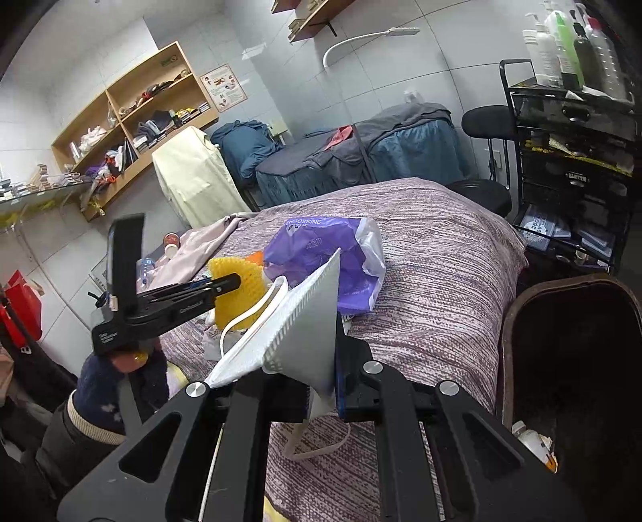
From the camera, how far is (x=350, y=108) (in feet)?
5.16

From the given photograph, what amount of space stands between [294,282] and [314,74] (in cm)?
201.4

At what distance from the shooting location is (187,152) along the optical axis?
1398 mm

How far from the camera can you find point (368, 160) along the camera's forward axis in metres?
0.78

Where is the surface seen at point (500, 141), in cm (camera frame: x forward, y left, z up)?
(69.8, -69.6, 45.9)

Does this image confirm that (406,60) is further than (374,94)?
No

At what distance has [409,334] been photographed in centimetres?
18.2

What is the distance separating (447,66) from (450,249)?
3.586 feet

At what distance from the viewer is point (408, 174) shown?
0.80m

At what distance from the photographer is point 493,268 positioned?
0.681 feet

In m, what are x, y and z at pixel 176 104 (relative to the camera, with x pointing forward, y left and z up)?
(1.494, 1.219, 1.297)

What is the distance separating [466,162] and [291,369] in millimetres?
1323

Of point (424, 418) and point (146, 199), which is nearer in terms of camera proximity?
point (424, 418)

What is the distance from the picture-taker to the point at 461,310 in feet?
0.58

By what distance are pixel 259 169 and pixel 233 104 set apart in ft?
4.09

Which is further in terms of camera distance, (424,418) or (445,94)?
(445,94)

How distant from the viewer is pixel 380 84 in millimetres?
1171
